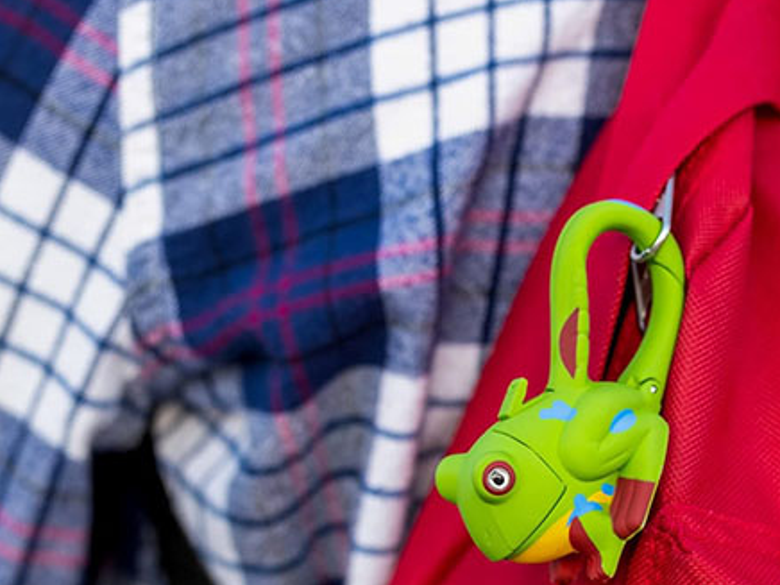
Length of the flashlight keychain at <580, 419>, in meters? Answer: 0.093 metres
